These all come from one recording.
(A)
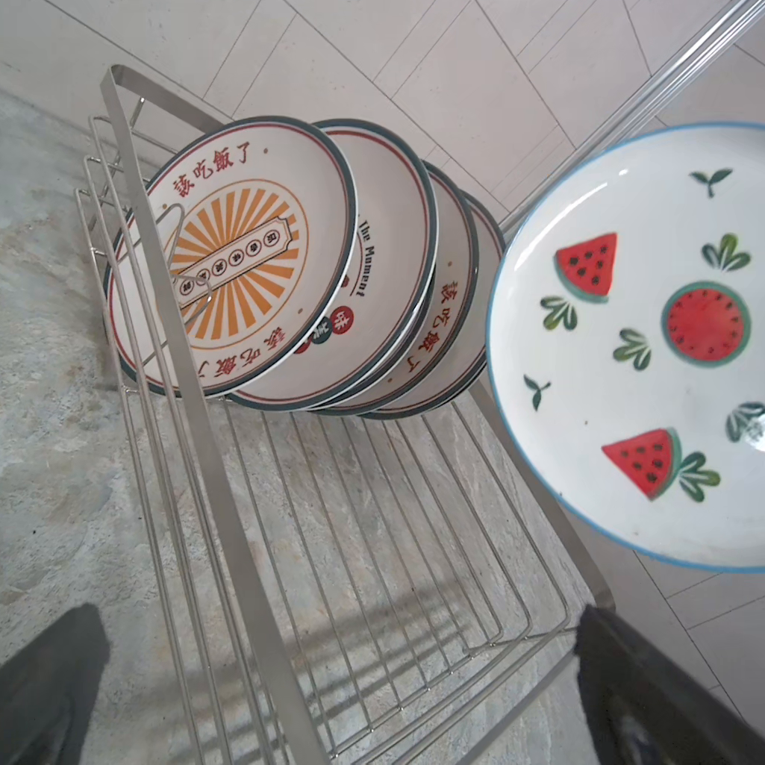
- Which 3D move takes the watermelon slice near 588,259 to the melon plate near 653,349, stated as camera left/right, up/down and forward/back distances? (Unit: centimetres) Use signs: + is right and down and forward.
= (3.0, 4.6, -0.9)
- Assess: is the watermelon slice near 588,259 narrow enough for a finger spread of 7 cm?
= yes
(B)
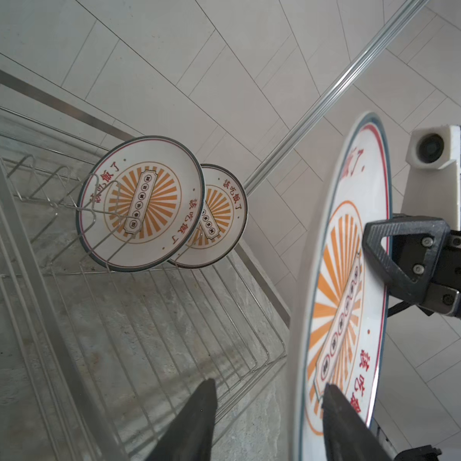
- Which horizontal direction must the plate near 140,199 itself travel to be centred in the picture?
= right
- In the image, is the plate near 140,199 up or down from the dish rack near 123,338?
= up
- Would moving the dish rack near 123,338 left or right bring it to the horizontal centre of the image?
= right
